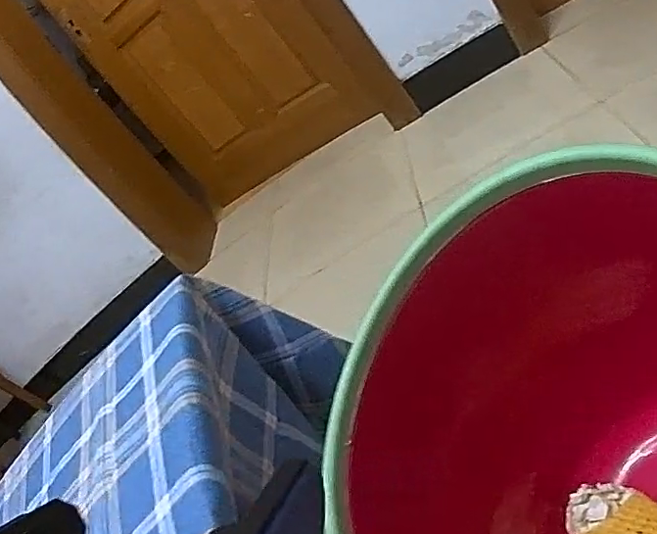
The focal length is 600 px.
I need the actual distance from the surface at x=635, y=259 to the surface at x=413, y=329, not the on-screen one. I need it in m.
0.132 metres
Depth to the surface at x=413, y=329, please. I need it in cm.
33.9 centimetres
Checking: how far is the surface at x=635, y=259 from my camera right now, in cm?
29.9 centimetres
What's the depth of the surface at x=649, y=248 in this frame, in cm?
28.5 centimetres
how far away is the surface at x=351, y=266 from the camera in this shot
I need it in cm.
146.4 centimetres
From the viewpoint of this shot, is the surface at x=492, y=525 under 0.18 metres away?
no
